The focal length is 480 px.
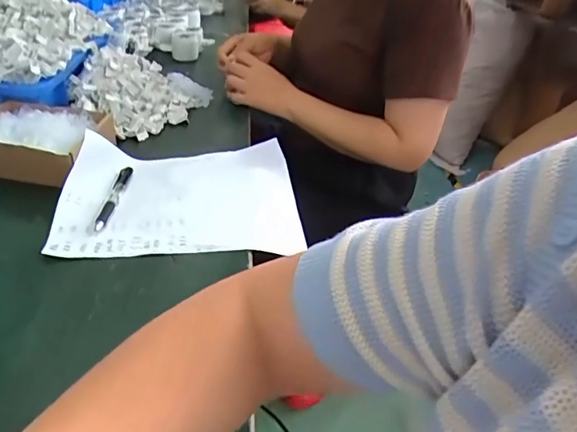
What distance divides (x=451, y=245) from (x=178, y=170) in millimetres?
493

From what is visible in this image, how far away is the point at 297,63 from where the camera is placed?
932 mm

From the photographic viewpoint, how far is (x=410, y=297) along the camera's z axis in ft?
0.737

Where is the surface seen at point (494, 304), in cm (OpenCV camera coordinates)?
(8.4, 3.6, 20.1)

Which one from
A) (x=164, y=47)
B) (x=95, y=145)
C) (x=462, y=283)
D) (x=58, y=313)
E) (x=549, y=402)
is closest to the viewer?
(x=549, y=402)

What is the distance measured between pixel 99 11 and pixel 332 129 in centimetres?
75.9

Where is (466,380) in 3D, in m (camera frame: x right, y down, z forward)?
(0.075, 0.069, 0.206)

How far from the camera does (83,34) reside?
85.8 cm

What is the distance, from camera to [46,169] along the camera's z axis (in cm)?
59.2

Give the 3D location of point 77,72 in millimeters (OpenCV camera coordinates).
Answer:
(-367, -251, 810)

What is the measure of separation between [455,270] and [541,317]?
42 mm

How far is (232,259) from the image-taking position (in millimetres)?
521

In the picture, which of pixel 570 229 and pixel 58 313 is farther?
pixel 58 313

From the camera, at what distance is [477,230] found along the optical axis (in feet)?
0.709

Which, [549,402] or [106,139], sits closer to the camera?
[549,402]

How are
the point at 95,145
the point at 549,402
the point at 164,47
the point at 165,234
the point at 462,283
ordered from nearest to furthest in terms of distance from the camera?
1. the point at 549,402
2. the point at 462,283
3. the point at 165,234
4. the point at 95,145
5. the point at 164,47

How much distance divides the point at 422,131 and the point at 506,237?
66.6cm

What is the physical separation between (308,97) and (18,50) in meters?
0.462

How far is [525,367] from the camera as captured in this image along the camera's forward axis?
0.189m

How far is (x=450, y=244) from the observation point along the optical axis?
0.223m

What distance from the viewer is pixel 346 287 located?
0.247 m

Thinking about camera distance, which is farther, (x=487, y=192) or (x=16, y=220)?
(x=16, y=220)

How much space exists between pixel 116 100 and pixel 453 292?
2.311 feet
